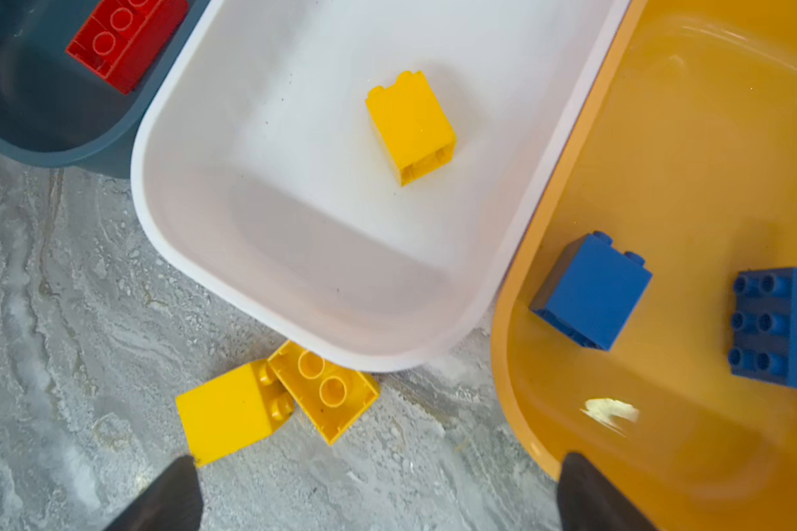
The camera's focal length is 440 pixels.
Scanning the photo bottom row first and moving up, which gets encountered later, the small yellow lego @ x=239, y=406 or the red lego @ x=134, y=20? the red lego
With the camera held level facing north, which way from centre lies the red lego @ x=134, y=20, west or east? west
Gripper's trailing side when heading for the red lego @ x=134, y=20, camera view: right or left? right
